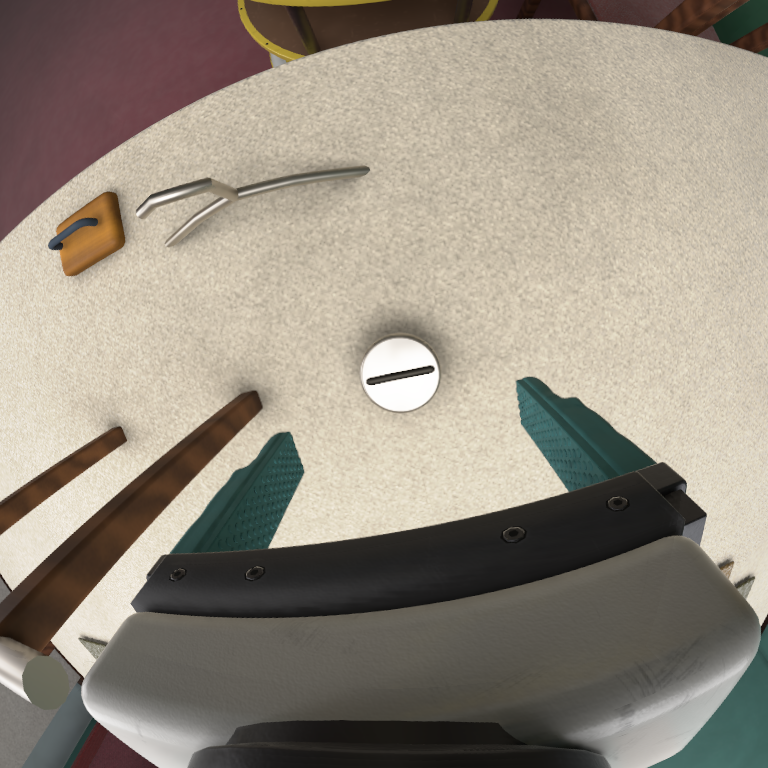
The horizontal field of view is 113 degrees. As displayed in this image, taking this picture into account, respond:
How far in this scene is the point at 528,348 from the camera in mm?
379

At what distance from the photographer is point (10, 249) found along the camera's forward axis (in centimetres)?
37.2

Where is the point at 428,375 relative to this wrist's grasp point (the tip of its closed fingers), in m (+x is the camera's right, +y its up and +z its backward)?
(0.030, 0.029, -0.168)

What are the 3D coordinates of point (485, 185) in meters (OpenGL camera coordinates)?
(0.099, 0.194, -0.337)

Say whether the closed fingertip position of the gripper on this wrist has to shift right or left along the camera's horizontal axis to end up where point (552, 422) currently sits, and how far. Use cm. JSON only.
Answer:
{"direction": "right", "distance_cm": 4.9}

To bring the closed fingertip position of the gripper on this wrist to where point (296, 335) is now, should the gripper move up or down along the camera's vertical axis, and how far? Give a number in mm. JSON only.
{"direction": "up", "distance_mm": 71}

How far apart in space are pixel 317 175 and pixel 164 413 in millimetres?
327

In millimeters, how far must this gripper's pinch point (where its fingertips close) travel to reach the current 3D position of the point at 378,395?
177

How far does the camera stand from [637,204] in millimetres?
327

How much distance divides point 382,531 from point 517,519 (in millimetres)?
414

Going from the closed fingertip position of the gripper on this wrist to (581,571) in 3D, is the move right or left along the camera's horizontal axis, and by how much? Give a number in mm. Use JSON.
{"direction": "right", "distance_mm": 20}

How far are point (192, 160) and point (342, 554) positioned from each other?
1.435 feet

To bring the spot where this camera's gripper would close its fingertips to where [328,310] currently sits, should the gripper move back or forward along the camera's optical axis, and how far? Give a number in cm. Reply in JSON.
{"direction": "forward", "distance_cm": 19.6}

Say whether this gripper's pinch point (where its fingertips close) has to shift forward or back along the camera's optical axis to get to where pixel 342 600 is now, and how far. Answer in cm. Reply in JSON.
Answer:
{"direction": "back", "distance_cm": 12.7}

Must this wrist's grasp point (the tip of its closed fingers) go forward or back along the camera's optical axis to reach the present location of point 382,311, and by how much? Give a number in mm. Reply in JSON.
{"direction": "forward", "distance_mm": 194}

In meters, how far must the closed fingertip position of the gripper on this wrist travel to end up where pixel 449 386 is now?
0.219

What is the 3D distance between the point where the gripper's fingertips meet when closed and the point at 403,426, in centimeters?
22.7

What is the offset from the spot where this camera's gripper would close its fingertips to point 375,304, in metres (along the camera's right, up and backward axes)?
(-0.019, 0.100, -0.192)

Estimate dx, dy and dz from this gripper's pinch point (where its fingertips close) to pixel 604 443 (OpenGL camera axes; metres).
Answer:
(0.053, 0.005, 0.086)

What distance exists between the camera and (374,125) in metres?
0.326
